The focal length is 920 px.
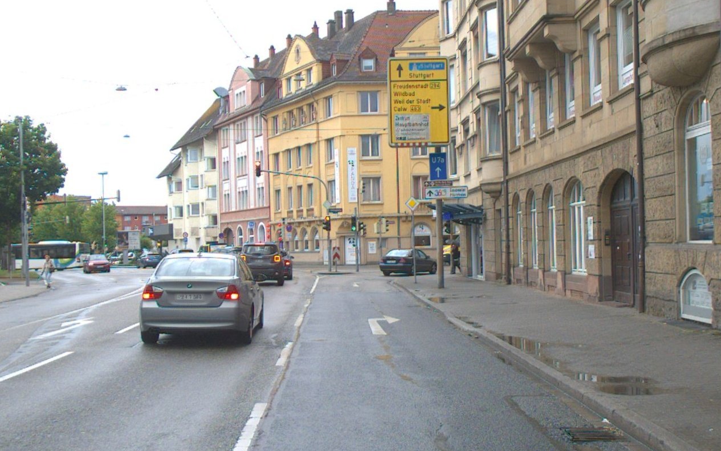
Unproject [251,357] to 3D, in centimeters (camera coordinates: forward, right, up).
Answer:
(1292, -153, -177)

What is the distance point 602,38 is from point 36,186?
177 feet

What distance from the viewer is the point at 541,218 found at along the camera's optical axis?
26810mm

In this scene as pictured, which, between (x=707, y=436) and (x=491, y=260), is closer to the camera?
(x=707, y=436)

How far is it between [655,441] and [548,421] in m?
1.11

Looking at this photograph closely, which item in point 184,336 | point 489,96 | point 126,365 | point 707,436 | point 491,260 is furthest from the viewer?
point 491,260

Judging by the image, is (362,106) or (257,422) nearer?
(257,422)

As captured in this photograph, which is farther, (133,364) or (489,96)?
(489,96)

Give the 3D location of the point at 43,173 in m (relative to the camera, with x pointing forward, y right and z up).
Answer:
(66.40, -22.74, 3.52)

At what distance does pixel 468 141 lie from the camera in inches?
1644

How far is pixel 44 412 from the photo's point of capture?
337 inches

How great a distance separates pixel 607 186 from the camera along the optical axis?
812 inches

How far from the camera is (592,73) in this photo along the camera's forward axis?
2188 cm

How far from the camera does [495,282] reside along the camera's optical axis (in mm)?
32643

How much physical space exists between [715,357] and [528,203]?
1760cm

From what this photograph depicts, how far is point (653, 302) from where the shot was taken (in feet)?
56.7

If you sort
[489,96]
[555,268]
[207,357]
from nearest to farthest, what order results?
[207,357]
[555,268]
[489,96]

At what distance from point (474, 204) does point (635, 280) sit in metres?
16.5

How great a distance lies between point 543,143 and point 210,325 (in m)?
15.3

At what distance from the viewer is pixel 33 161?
210ft

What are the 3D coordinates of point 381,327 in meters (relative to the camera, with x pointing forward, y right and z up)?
(17.31, 0.40, -1.83)

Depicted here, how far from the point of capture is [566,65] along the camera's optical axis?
24.2m

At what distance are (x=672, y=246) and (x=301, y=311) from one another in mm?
8900
